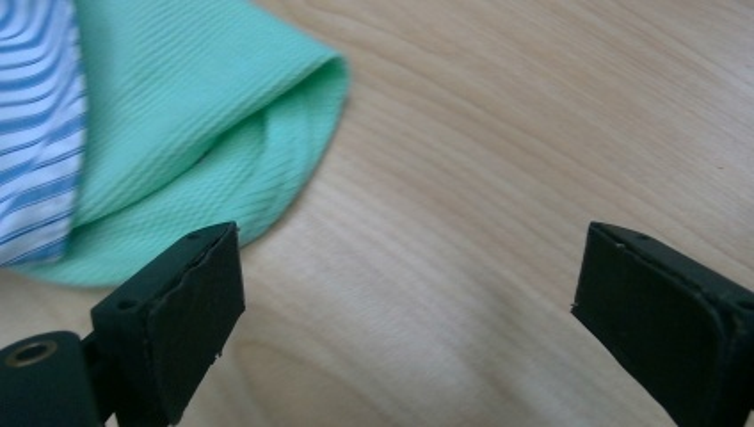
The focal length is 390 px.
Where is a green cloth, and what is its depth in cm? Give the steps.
Position in the image: (216, 88)
Edges: (88, 127), (308, 176)
Size in the image = √((308 - 88)² + (176 - 127)²) = 225 px
Physical size ≈ 7.1 cm
Depth = focal length · physical size / size in the image = 390 · 7.1 / 225 = 12.3 cm
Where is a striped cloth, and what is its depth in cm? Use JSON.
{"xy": [43, 109], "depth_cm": 12.2}
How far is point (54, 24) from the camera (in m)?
0.130
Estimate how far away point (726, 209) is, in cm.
14.1
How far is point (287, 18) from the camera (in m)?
0.165
